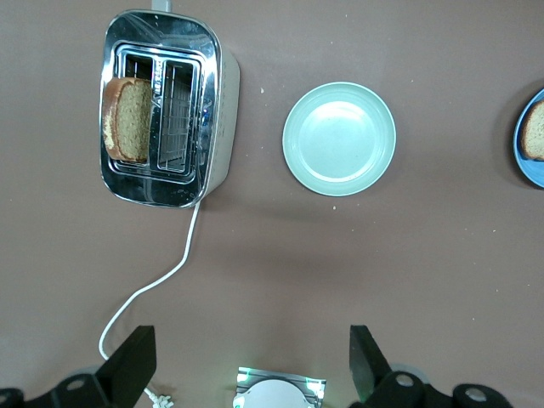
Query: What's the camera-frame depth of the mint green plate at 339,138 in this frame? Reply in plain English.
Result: Along the camera's viewing axis, the mint green plate at 339,138 is 59.6 cm out.
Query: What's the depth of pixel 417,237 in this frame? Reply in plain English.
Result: Along the camera's viewing axis, pixel 417,237 is 64.2 cm out.
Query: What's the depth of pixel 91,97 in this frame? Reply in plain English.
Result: Along the camera's viewing axis, pixel 91,97 is 60.3 cm out.
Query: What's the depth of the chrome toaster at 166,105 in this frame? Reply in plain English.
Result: Along the camera's viewing axis, the chrome toaster at 166,105 is 43.3 cm out.
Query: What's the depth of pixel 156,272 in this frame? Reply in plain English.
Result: Along the camera's viewing axis, pixel 156,272 is 68.2 cm out.
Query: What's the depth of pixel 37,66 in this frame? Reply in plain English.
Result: Along the camera's viewing axis, pixel 37,66 is 59.4 cm out.
